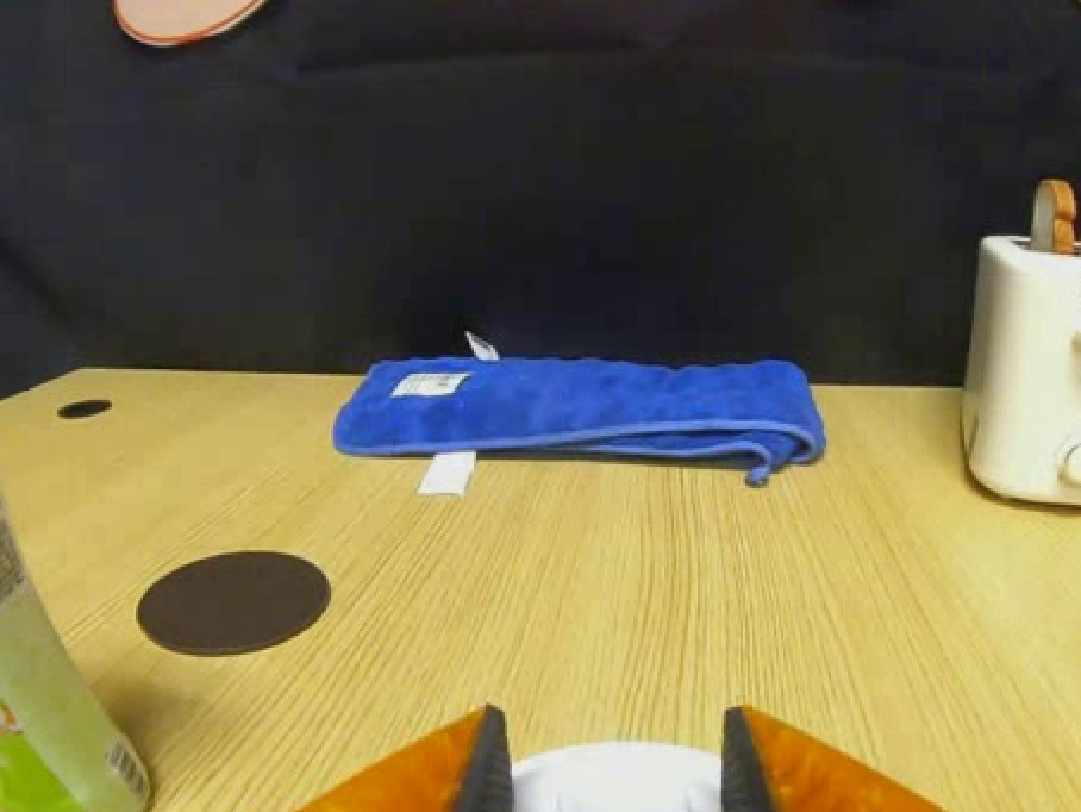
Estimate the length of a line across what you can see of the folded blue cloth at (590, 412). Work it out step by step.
Real size ~ 35.2 cm
Edge pixels: (336, 416), (817, 409)
Size in the image = sqrt((817 - 336)**2 + (416 - 409)**2) = 481 px
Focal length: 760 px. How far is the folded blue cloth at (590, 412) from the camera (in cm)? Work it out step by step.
Depth = focal length * real size / size in the image = 760 * 35.2 / 481 = 55.6 cm
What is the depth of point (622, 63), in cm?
56.4
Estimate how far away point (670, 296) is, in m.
0.645
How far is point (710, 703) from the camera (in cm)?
25.8
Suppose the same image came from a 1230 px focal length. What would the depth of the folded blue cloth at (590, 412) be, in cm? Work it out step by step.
Depth = focal length * real size / size in the image = 1230 * 35.2 / 481 = 90.0 cm
